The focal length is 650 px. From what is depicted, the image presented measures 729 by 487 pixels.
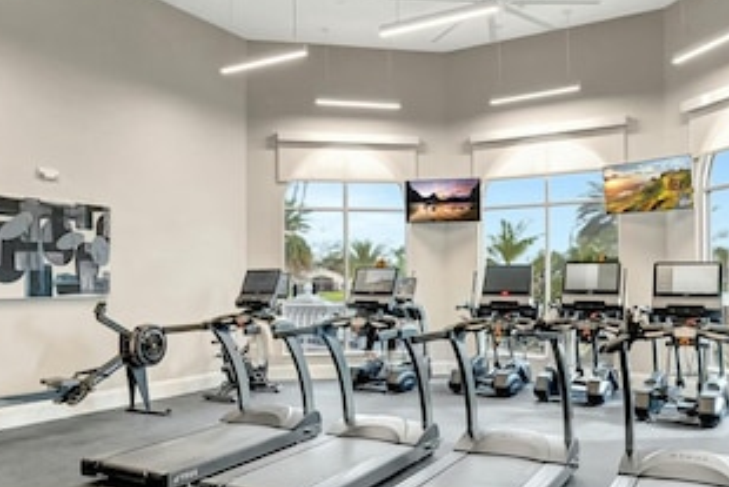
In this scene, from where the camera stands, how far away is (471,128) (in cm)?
1080

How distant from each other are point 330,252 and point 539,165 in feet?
11.6

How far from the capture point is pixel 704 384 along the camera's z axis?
716cm

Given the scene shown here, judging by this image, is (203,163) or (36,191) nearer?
(36,191)

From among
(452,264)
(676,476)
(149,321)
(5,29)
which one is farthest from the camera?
(452,264)

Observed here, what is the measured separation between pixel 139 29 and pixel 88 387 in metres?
4.68

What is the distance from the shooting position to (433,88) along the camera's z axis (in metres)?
11.0

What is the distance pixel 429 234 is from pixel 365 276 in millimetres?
2098

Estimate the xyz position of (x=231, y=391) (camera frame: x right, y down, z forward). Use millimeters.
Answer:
(-1700, 1897, 8083)

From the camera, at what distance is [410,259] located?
419 inches

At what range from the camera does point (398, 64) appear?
10.9m

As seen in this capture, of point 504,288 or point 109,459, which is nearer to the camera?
point 109,459

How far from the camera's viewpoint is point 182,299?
28.6 feet

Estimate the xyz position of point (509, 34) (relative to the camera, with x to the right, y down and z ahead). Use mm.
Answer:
(2212, -3204, 10360)

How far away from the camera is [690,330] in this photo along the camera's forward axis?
4.24 metres

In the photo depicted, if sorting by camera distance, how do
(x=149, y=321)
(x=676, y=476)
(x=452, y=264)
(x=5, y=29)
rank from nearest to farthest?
(x=676, y=476), (x=5, y=29), (x=149, y=321), (x=452, y=264)

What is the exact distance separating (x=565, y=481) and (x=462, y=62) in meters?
7.96

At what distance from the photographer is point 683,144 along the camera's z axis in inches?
358

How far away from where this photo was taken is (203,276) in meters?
9.10

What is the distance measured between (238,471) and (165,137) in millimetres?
5463

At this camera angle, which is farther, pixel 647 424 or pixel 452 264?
pixel 452 264

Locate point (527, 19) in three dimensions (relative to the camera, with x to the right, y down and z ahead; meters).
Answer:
(2.21, -3.02, 9.17)

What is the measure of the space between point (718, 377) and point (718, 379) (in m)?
0.23
